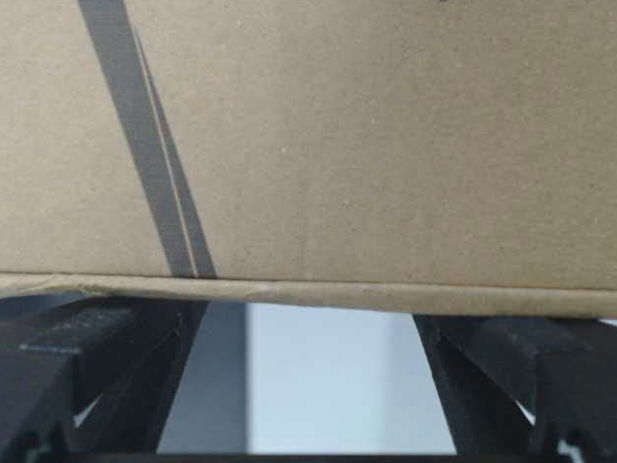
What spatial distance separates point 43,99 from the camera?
0.311 feet

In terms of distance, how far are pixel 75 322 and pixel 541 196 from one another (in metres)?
0.07

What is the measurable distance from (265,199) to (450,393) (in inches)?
2.30

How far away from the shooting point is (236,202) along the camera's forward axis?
0.10 metres

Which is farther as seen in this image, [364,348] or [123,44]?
[364,348]

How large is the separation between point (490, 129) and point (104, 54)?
5.6 centimetres

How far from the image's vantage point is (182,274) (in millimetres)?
103

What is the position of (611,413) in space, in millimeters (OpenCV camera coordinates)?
(37, 22, 77)

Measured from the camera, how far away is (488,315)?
0.10m

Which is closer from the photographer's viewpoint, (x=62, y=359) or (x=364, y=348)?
(x=62, y=359)

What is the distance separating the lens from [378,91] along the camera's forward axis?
9.1cm

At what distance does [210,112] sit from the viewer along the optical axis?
0.307 feet

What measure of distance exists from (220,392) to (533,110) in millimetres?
251

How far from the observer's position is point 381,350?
1.034ft

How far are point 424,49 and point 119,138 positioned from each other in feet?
0.15

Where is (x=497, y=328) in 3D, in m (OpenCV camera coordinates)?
(0.030, 0.015, 0.102)

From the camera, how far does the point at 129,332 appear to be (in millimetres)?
108

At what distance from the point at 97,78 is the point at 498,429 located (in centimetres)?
9.0

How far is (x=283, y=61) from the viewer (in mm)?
91

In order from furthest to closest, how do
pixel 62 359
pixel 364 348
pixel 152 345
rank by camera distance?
pixel 364 348, pixel 152 345, pixel 62 359

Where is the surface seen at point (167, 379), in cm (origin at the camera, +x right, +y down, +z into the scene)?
(-2.9, 3.0, 13.1)

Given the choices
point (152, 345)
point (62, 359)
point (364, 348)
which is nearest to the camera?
point (62, 359)
